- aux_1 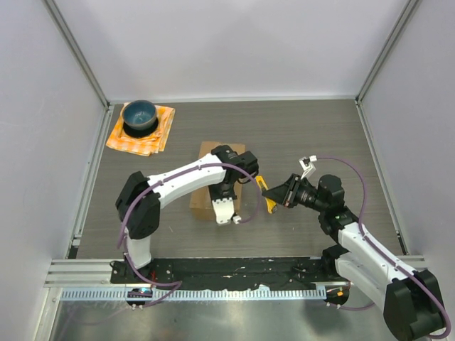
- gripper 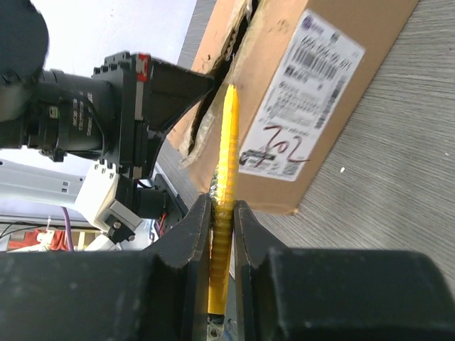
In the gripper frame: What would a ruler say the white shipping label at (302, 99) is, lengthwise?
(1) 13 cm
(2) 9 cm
1

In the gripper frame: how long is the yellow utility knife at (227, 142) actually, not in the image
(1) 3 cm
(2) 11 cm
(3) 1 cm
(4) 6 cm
2

